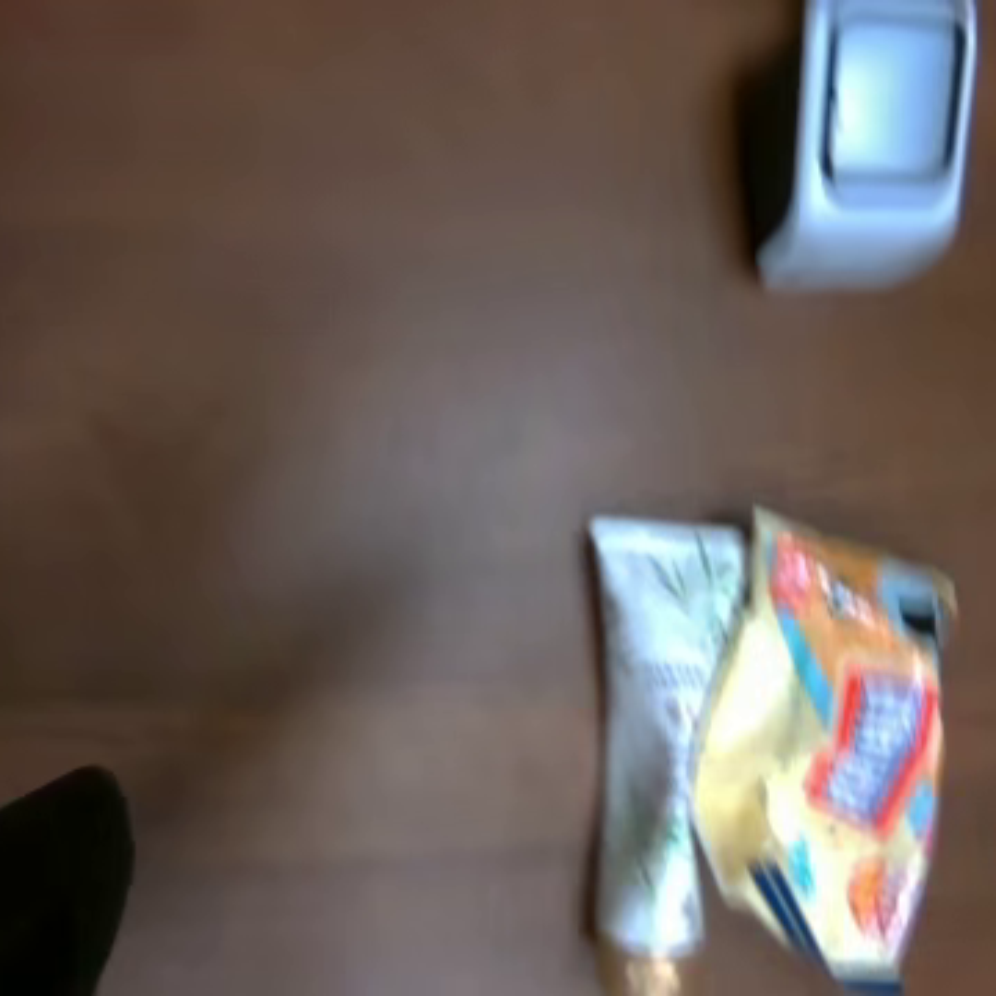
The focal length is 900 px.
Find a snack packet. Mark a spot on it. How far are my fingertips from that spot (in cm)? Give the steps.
Where the fingertips would meet: at (573, 818), depth ≈ 9.5 cm
Snack packet: at (820, 723), depth ≈ 42.6 cm
Forward = object depth − fingertip depth = 42.6 − 9.5 = 33.1 cm
Right of the fingertips ≈ 11.3 cm
Down from the fingertips ≈ 7.2 cm
Total distance = √(forward² + right² + down²) = √(33.1² + 11.3² + 7.2²) = 35.7 cm
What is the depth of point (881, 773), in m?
0.435
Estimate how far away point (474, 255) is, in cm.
42.8
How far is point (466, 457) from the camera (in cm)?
42.4
